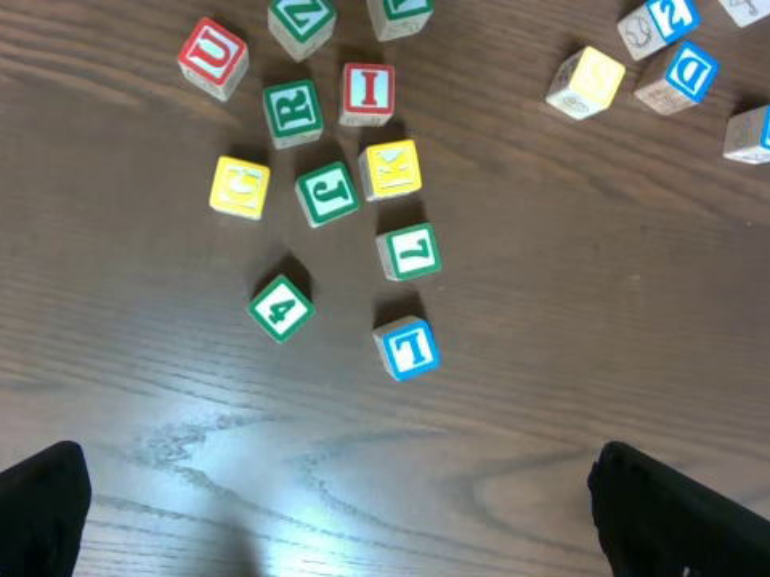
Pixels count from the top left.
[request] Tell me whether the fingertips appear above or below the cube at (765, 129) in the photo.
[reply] below
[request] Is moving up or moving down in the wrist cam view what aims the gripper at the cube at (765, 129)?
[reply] up
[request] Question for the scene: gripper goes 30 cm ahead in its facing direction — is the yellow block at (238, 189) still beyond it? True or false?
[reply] false
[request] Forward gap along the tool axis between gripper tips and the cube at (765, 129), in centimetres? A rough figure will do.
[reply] about 28 cm
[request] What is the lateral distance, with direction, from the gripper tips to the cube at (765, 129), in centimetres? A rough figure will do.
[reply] 29 cm right
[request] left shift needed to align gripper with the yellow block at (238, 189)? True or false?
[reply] true
